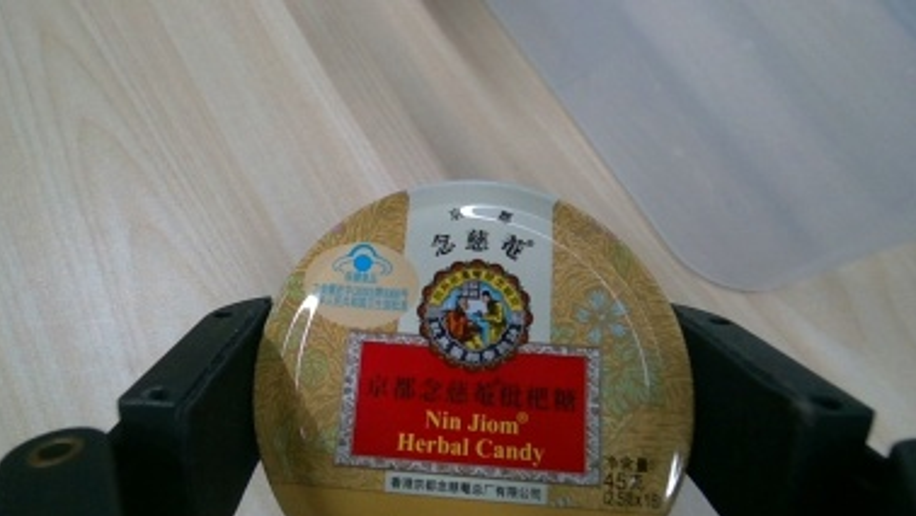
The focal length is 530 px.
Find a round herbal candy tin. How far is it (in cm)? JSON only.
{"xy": [476, 374], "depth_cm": 7.7}
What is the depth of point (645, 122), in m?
0.17
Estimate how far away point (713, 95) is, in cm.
17.7
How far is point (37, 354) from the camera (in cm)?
15.2
